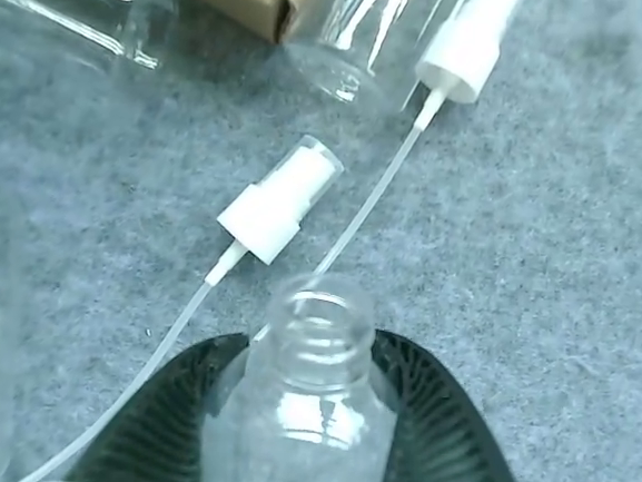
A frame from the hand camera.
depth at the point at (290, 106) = 17.2 centimetres
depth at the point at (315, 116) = 17.3 centimetres
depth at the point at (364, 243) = 18.0 centimetres
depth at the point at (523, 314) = 19.0 centimetres
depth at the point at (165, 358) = 17.9 centimetres
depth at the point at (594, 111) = 18.3 centimetres
